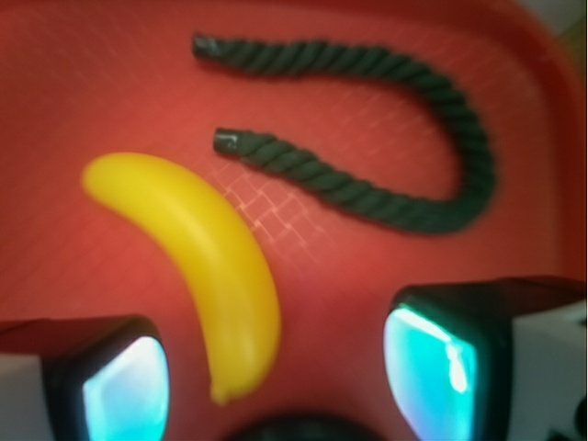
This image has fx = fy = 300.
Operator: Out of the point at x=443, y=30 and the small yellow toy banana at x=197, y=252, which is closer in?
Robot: That's the small yellow toy banana at x=197, y=252.
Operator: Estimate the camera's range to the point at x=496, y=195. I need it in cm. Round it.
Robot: Estimated at 12 cm.
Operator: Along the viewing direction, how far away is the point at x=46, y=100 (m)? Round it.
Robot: Approximately 0.12 m.
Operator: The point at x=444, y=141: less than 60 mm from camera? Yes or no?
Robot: no
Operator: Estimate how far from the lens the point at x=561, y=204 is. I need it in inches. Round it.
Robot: Close to 5 in.
